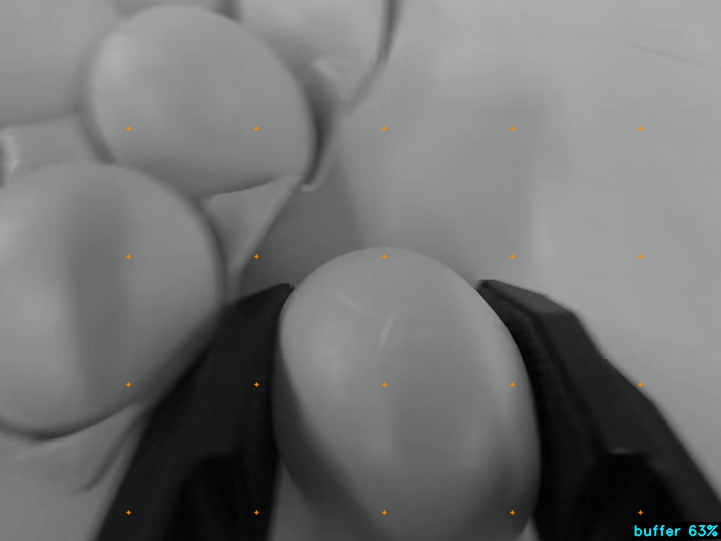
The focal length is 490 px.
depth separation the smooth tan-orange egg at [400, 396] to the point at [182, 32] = 2.1 cm
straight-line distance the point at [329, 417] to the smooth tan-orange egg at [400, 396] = 1.0 cm
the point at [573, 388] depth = 6.3 cm
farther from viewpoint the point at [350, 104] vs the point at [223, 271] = the point at [350, 104]
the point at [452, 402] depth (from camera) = 6.3 cm
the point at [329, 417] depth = 6.4 cm
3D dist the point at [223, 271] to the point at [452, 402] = 4.1 cm
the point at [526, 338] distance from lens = 7.3 cm
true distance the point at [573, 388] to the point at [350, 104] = 7.3 cm
